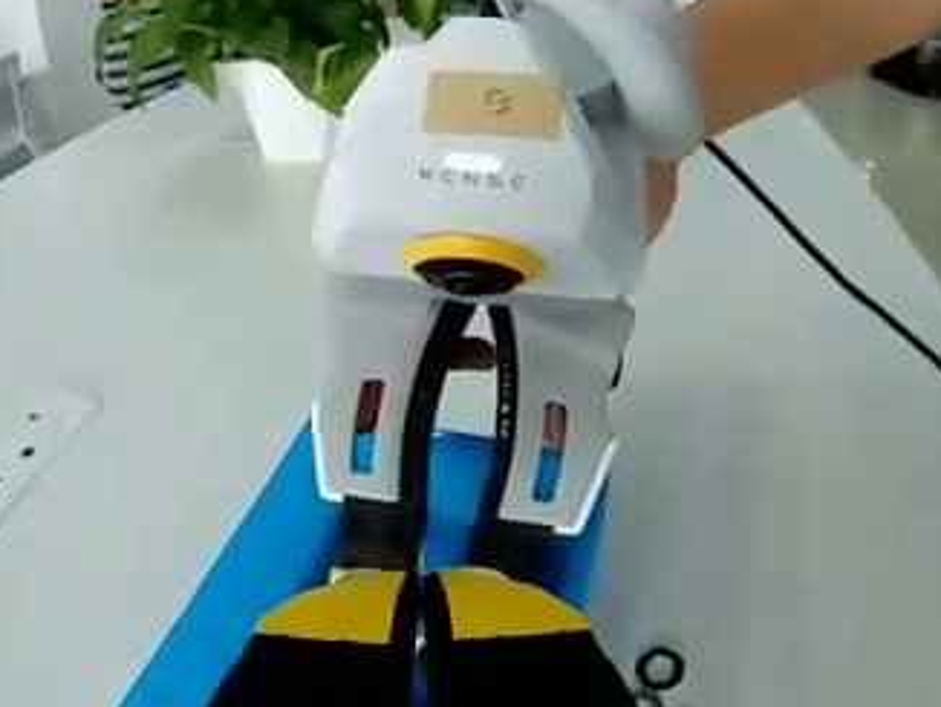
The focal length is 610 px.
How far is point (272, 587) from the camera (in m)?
0.209
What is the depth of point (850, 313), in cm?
34.0
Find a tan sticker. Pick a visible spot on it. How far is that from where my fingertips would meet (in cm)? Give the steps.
Where the fingertips would meet: at (433, 581), depth ≈ 11.6 cm
Tan sticker: at (471, 105), depth ≈ 10.7 cm
Ahead = object depth - fingertip depth = 10.7 - 11.6 = -0.9 cm
Right of the fingertips ≈ 0.7 cm
Down from the fingertips ≈ -9.3 cm
Distance = √(ahead² + right² + down²) = √((-0.9)² + 0.7² + (-9.3)²) = 9.4 cm
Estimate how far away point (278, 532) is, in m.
0.214
